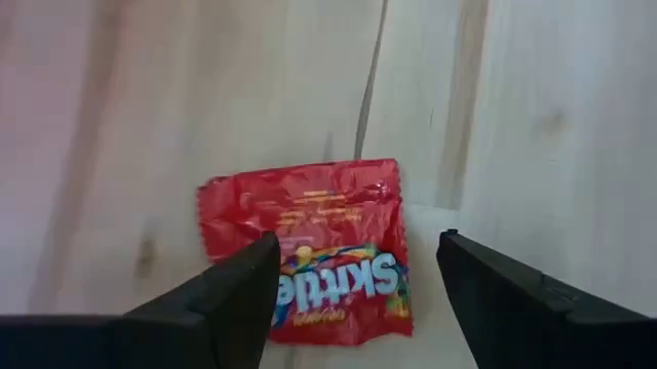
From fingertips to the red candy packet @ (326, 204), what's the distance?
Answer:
32 millimetres.
